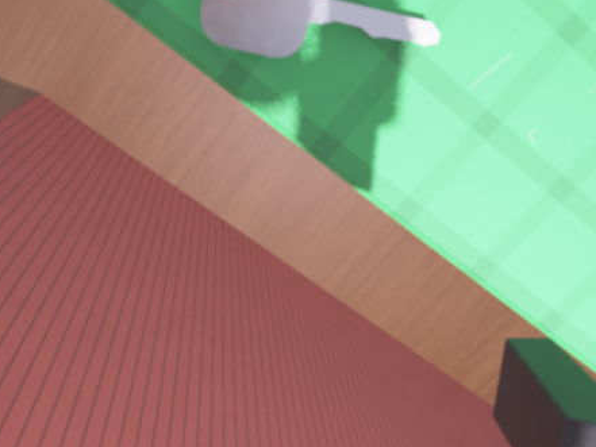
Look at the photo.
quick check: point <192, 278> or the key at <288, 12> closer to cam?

The key at <288, 12>.

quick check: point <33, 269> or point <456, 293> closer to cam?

Point <33, 269>.

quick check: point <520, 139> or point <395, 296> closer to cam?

Point <520, 139>.

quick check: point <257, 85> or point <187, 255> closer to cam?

Point <257, 85>.

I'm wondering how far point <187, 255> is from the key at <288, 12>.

747 mm.

